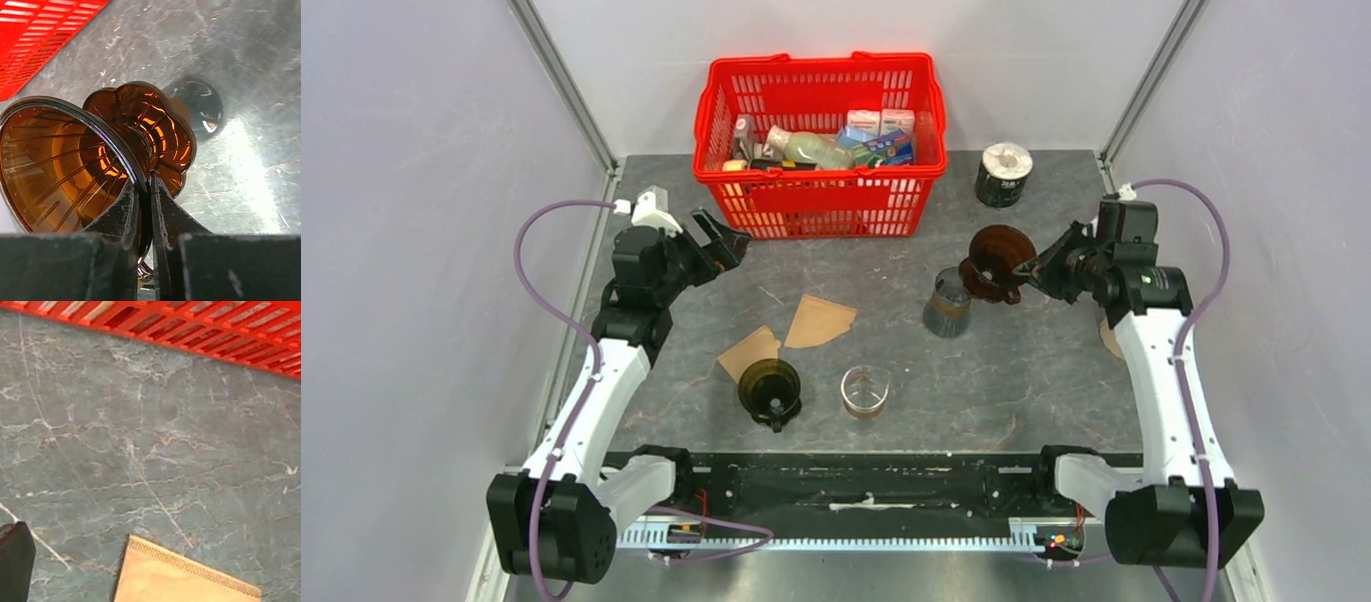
The estimated depth of the spot at pixel <45, 429> from the camera is thirty-eight centimetres.
The estimated depth of the spot at pixel <210, 592> from the camera is forty-one centimetres.
The estimated depth of the spot at pixel <95, 410> from the camera is forty centimetres.
